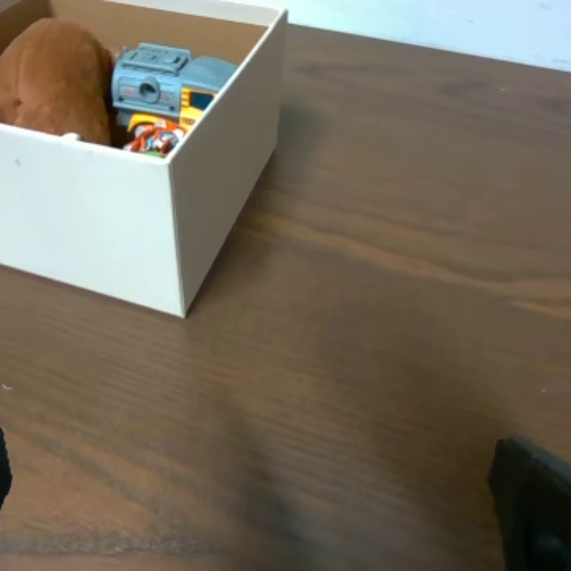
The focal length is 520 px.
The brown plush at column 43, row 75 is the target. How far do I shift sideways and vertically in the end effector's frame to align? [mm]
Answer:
left: 124 mm, up: 57 mm
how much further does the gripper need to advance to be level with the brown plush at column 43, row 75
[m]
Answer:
0.263 m
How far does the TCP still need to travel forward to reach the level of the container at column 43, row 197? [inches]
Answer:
6.6 in
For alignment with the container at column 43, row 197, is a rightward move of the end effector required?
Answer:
no
